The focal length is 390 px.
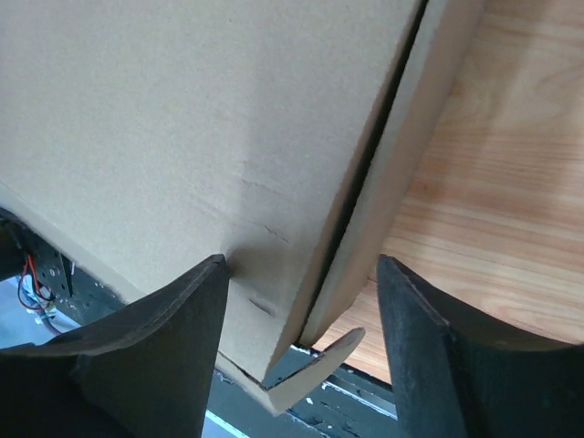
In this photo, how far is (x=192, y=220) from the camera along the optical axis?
166 millimetres

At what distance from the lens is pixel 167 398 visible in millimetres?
83

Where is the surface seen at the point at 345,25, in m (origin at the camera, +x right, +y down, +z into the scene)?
(0.016, -0.059, 0.119)

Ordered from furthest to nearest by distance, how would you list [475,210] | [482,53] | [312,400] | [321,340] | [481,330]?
[312,400] → [321,340] → [475,210] → [482,53] → [481,330]

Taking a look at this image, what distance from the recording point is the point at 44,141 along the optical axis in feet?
0.72

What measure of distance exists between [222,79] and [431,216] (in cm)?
11.3

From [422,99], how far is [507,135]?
50 mm

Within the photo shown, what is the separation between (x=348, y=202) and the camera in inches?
5.34

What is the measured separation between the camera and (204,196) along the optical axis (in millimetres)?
162

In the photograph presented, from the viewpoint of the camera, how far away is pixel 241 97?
0.475ft

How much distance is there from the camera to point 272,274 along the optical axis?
0.478 ft

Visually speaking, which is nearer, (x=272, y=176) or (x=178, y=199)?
(x=272, y=176)

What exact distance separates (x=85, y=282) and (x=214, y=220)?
12.49 inches

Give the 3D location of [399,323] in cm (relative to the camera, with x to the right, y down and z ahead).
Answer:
(3.0, 2.9, 10.7)

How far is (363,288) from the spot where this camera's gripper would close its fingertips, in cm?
8.7

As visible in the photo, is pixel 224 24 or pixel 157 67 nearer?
pixel 224 24

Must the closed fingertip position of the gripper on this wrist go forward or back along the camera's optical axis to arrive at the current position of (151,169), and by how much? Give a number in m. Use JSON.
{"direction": "forward", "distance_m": 0.026}

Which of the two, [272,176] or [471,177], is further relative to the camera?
[471,177]

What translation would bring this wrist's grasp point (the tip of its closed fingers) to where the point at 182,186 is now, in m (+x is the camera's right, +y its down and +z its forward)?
(-0.045, -0.031, 0.018)

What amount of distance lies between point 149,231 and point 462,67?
6.01 inches

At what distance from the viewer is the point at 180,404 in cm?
9.1

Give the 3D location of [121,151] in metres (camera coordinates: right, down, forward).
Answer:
(-0.080, -0.032, 0.185)

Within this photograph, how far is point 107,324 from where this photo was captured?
84 mm

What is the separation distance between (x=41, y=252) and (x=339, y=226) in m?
0.42

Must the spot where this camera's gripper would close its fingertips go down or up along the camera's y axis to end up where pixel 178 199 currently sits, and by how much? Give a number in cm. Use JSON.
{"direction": "up", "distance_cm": 2.6}

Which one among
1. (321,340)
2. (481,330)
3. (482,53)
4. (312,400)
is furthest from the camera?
(312,400)

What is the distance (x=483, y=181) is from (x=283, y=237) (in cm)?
9.3
